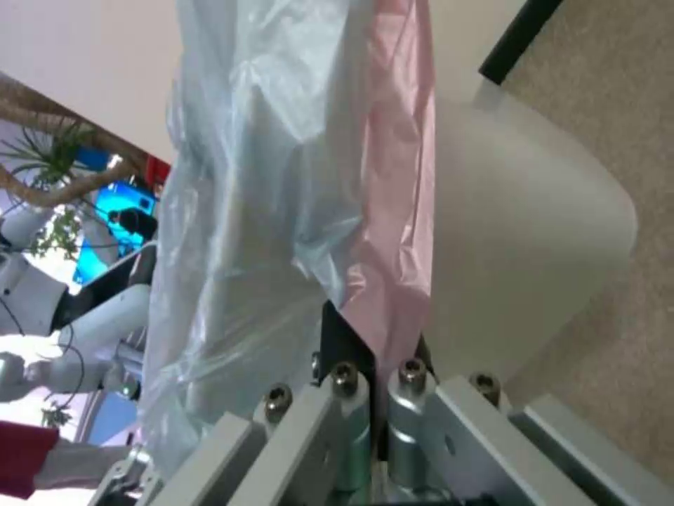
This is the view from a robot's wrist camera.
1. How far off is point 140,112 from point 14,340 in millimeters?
1128
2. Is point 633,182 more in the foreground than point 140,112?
yes
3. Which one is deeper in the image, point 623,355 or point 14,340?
point 14,340
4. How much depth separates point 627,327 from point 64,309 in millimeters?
977
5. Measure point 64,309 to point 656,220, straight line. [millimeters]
1824
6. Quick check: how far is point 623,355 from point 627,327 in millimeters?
27
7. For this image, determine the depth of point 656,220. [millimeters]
419
